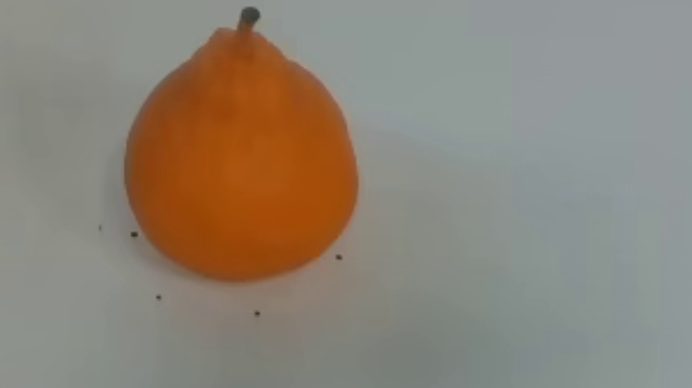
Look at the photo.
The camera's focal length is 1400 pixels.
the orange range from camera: 461 mm
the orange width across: 82 mm
